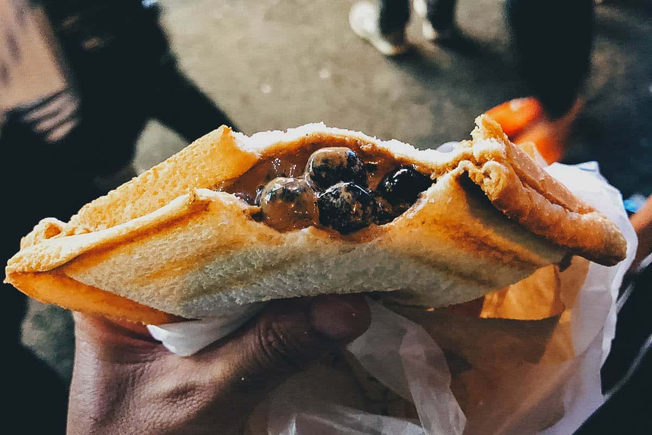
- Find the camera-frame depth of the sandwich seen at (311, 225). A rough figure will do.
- Depth: 15 cm.
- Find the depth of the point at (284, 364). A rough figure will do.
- Depth: 18 cm.
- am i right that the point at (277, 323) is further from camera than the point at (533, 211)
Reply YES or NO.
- YES
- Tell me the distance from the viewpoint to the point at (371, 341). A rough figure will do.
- Looks like 20 cm.
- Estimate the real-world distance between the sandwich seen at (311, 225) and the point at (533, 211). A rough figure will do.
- Straight line: 4 cm.
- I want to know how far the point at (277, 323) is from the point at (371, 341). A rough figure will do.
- That's roughly 3 cm.
